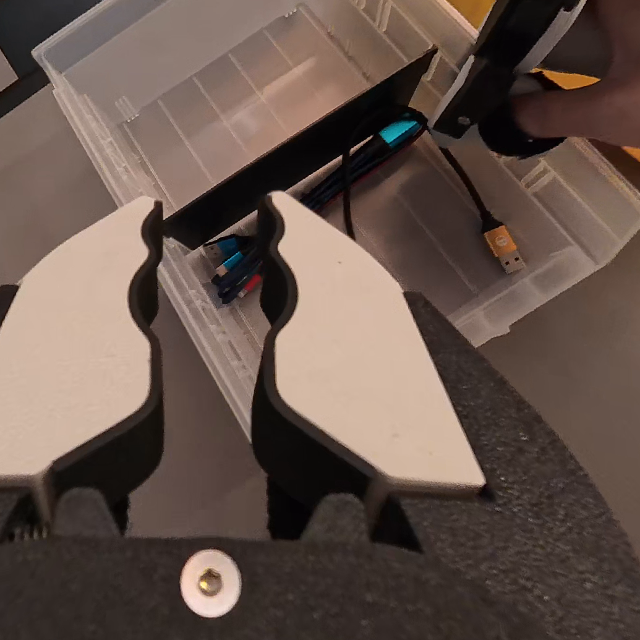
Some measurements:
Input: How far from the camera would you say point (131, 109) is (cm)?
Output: 35.5
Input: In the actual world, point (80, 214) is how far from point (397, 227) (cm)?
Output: 24.1
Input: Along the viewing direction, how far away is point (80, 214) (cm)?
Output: 35.8
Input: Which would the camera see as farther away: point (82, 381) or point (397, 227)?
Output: point (397, 227)
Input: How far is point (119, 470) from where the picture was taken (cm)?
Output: 7.1
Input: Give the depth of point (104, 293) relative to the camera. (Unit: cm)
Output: 8.6
